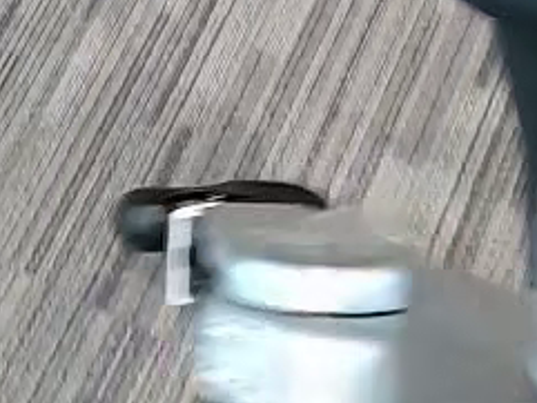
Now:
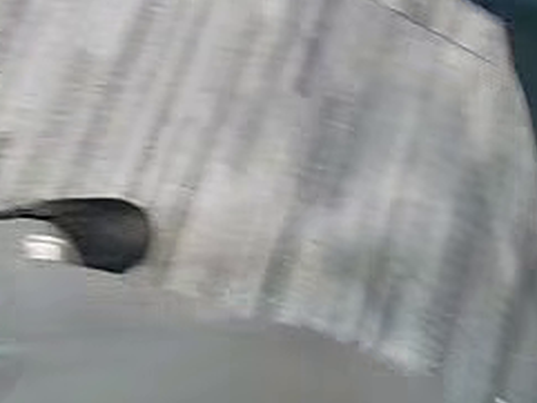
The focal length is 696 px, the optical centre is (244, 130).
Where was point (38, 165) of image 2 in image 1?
[217, 154]
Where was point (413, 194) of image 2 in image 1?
out of view
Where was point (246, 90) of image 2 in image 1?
[415, 79]
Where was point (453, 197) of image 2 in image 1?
out of view
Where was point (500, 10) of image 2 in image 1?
on the gripper
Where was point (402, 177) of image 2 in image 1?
out of view
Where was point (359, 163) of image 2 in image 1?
out of view
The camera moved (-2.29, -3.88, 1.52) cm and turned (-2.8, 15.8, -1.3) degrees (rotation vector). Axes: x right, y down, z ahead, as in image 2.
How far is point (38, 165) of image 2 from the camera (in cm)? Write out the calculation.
In image 1: (217, 154)
Lens distortion: small
Without the rotation = (217, 154) rotated by (2.8, -15.8, 1.3) degrees = (17, 117)
Shift in y = 117 - 165 = -48 px
Pixels from centre = 117 - 130 = -13 px
Depth = (focal length * move down - pixels from centre * move ahead) / shift = (696 * (-3.88) - (-13) * 1.52) / (-48) = (-2700.48 - (-19.76)) / (-48) = -2680.72 / (-48) = 55.8 cm
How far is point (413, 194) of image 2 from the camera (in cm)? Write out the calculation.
In image 1: out of view, so can't triangulate
Depth ≈ 65.2 cm
